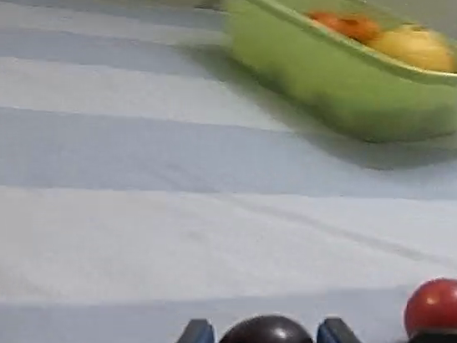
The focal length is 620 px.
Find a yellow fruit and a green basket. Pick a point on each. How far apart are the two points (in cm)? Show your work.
Yellow fruit: pixel (419, 47), depth: about 37.1 cm
Green basket: pixel (364, 93), depth: about 33.9 cm
Gap across the image: about 5.3 cm
Depth gap = 37.1 - 33.9 = 3.2 cm
Distance = sqrt(gap across the image^2 + depth gap^2) = sqrt(5.3^2 + 3.2^2) = 6.2 cm
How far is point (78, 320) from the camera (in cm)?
17.2
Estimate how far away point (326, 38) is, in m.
0.334
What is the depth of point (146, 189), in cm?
24.2
